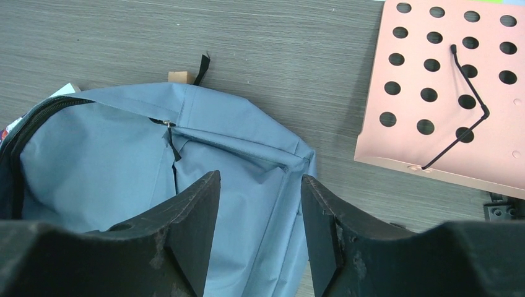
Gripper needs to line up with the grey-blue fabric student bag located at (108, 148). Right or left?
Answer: left
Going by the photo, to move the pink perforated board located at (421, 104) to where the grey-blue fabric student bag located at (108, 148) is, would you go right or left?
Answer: left
